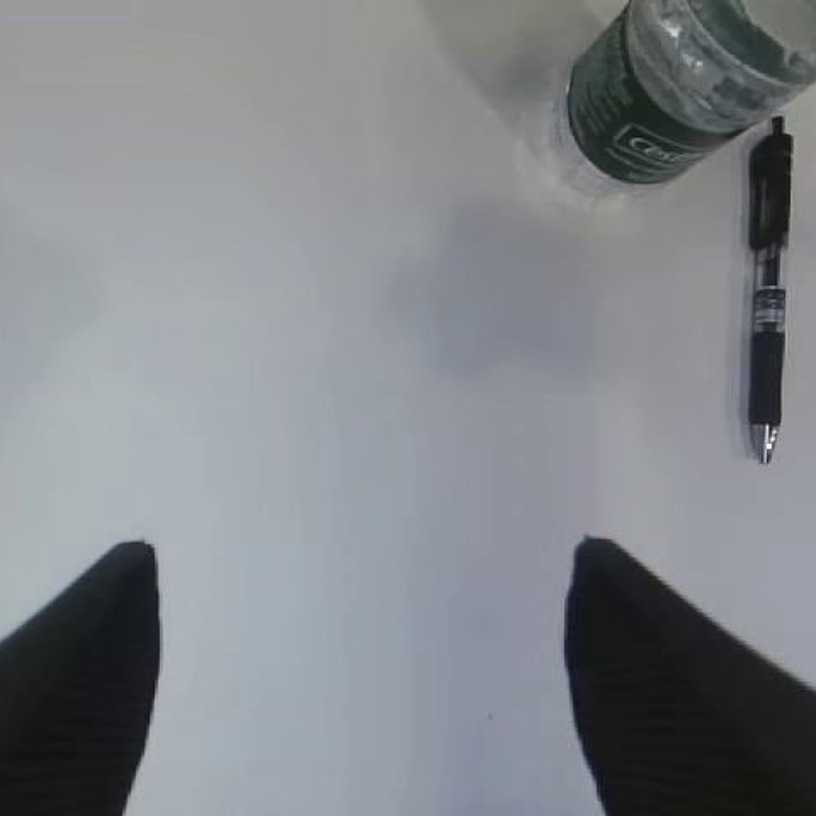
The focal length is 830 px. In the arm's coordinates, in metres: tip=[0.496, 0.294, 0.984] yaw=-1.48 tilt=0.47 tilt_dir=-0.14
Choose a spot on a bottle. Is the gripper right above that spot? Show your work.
Bottle: pixel (682, 72)
Where the gripper would land: (294, 505)
Gap right in the image ~ 0.111 m
Gap up in the image ~ 0.138 m
Image right, in the arm's axes = (cos(yaw), sin(yaw)) = (cos(-1.48), sin(-1.48)) = (0.091, -0.996)
Image up, in the arm's axes = (-sin(yaw), cos(yaw)) = (0.996, 0.091)
Move = gap right * image right + gap up * image up = 0.111 * (0.091, -0.996) + 0.138 * (0.996, 0.091) = (0.148, -0.098) m
New position = tip + move = (0.496, 0.294) + (0.148, -0.098) = (0.644, 0.196) m
Length of the move = sqrt(0.148**2 + (-0.098)**2) = 0.178 m
Lined up (within 0.02 m)? 0.178 >= 0.02, so no
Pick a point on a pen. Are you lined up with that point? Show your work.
Pen: pixel (769, 162)
Where the gripper would land: (294, 505)
Gap right in the image ~ 0.197 m
Gap up in the image ~ 0.145 m
Image right, in the arm's axes = (cos(yaw), sin(yaw)) = (cos(-1.48), sin(-1.48)) = (0.091, -0.996)
Image up, in the arm's axes = (-sin(yaw), cos(yaw)) = (0.996, 0.091)
Move = gap right * image right + gap up * image up = 0.197 * (0.091, -0.996) + 0.145 * (0.996, 0.091) = (0.162, -0.183) m
New position = tip + move = (0.496, 0.294) + (0.162, -0.183) = (0.658, 0.111) m
Length of the move = sqrt(0.162**2 + (-0.183)**2) = 0.244 m
Lined up (within 0.02 m)? 0.244 >= 0.02, so no
